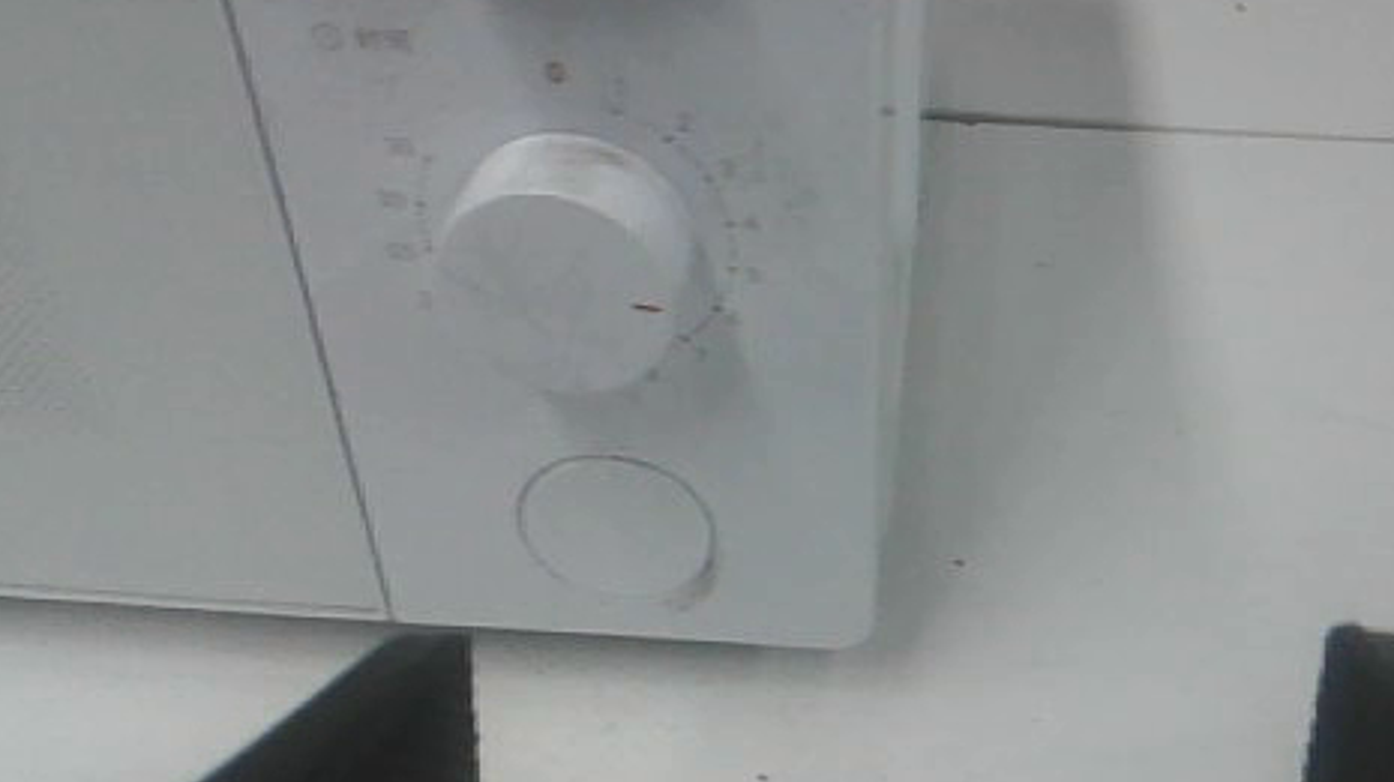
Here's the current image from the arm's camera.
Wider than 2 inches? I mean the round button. No.
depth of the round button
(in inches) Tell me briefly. Close to 10.7 inches.
